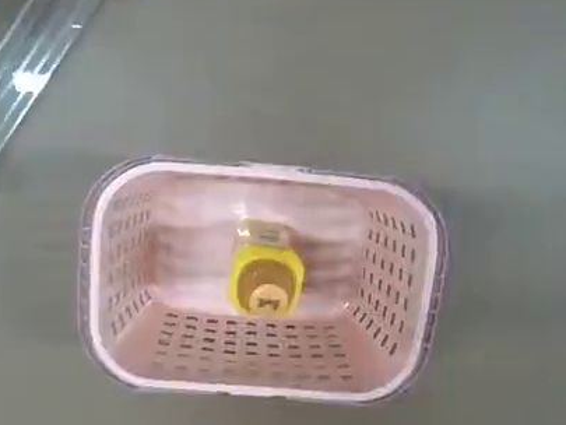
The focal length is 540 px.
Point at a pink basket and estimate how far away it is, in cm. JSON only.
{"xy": [160, 323], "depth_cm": 57.6}
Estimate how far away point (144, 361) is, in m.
0.495
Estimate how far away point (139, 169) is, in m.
0.423
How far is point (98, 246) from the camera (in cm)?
43.4
